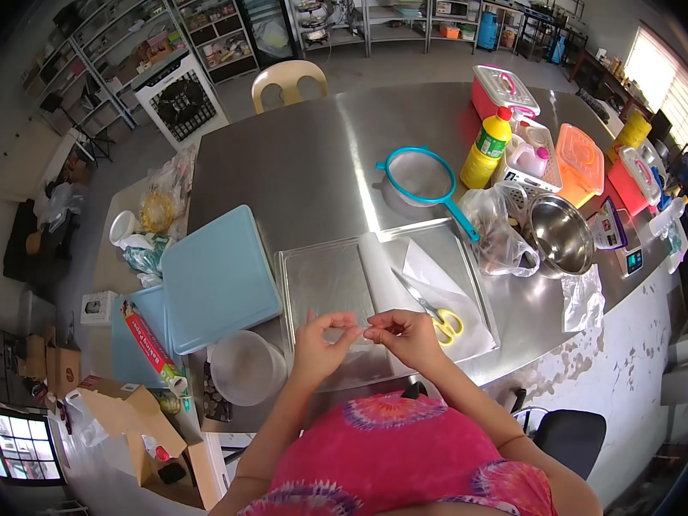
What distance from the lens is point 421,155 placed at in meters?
0.624

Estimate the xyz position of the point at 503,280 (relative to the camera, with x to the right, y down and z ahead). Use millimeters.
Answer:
(400, 56, 574)

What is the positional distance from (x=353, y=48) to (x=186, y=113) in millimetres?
1893

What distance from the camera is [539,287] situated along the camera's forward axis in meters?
0.570

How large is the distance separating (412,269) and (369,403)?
309mm

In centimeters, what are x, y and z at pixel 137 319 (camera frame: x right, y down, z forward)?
(-57.4, 17.1, 55.3)

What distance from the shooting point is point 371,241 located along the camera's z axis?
57.8 centimetres

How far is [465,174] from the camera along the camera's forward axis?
0.619m

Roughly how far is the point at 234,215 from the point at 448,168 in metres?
0.544

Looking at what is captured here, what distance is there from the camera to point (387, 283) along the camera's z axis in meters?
0.536

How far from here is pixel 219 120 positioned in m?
1.422

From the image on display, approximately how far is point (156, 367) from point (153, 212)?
1.655 ft

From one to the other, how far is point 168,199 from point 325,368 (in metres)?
0.754

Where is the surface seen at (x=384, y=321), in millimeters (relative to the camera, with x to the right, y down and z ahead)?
(56, 86, 351)

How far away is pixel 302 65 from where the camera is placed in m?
1.016

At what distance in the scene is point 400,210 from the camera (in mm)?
690

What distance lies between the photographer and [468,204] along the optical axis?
1.858 ft

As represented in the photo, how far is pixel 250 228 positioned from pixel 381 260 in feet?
0.999
